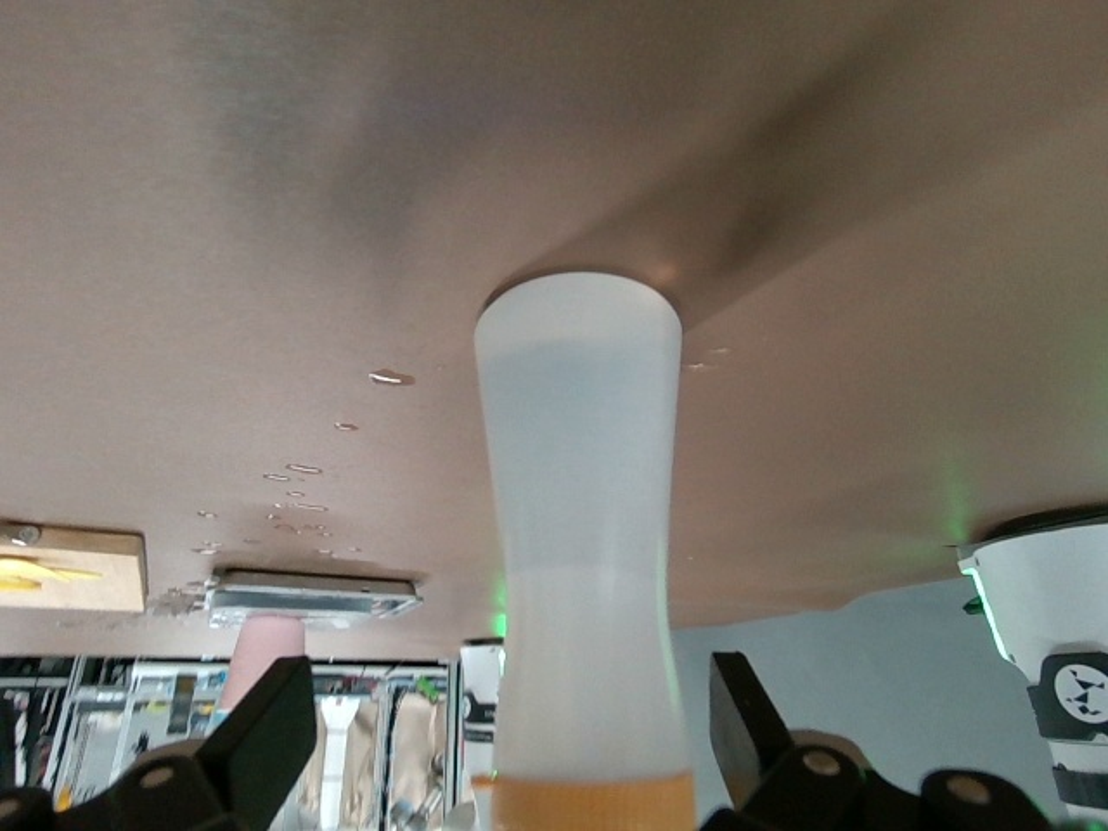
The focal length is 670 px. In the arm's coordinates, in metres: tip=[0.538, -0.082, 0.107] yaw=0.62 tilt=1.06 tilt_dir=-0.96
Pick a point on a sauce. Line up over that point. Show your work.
Sauce: at (579, 572)
Going straight down, the gripper lands at: (527, 269)
Offset right in the image ≈ 0.017 m
Offset up in the image ≈ -0.013 m
Image right, in the arm's axes = (cos(yaw), sin(yaw)) = (cos(0.62), sin(0.62)) = (0.814, 0.581)
Image up, in the arm's axes = (-sin(yaw), cos(yaw)) = (-0.581, 0.814)
Move = offset right × image right + offset up × image up = 0.017 × (0.814, 0.581) + (-0.013) × (-0.581, 0.814) = (0.021, -0.001) m
Goal = tip + move = (0.538, -0.082) + (0.021, -0.001) = (0.559, -0.083) m
Distance to move = √(0.021² + (-0.001)²) = 0.021 m
Lined up to begin with (within 0.02 m)? 0.021 ≥ 0.02, so no
